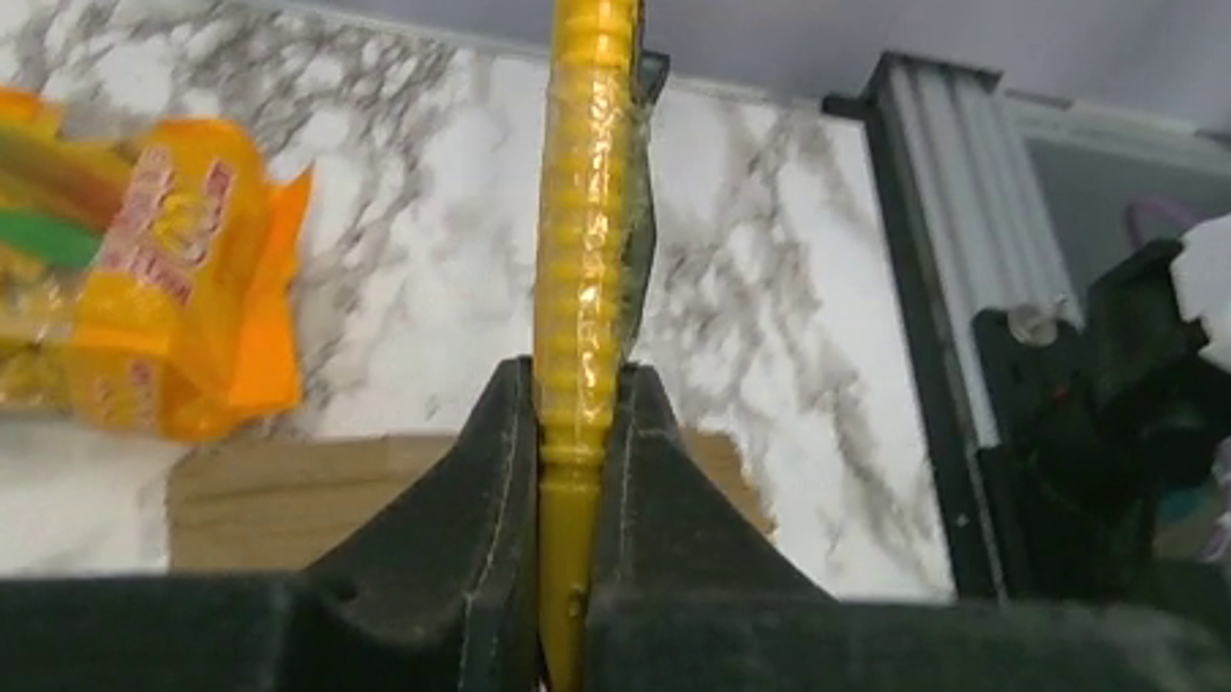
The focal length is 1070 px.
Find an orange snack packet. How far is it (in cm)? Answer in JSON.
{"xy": [31, 254], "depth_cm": 40.5}
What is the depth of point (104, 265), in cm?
40.8
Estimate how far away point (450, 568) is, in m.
0.079
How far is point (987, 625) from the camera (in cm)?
3.3
